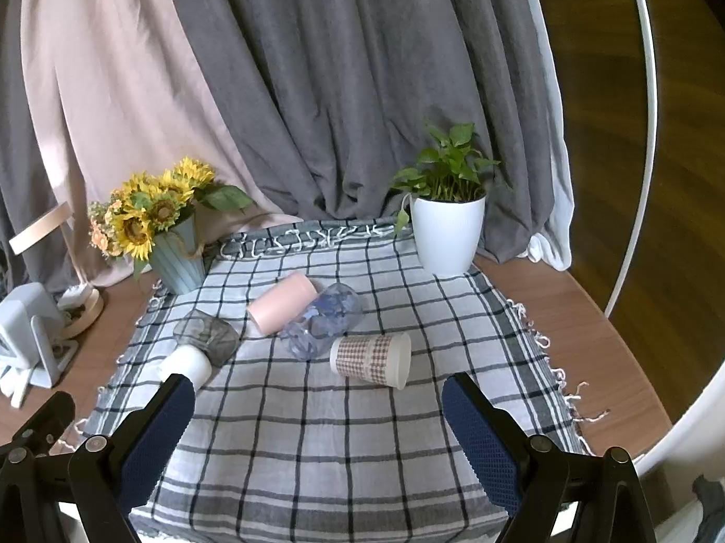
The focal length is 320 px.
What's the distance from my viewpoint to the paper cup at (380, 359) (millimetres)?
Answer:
368 mm from the camera.
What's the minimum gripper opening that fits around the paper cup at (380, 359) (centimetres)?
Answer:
About 5.6 cm, judging by the image.
